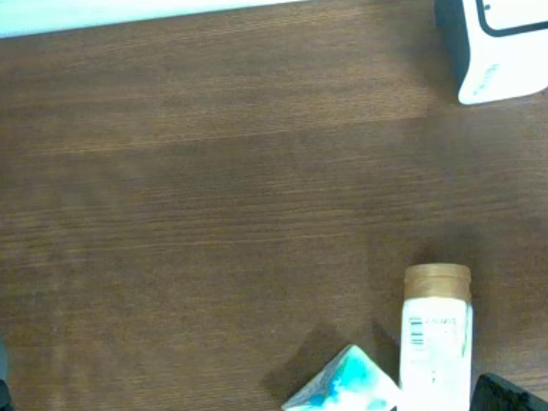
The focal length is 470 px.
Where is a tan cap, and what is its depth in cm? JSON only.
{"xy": [435, 280], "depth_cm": 35.1}
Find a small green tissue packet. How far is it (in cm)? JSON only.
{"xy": [350, 394], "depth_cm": 33.4}
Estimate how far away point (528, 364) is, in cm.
36.4
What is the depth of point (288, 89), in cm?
45.0
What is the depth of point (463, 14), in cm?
38.5
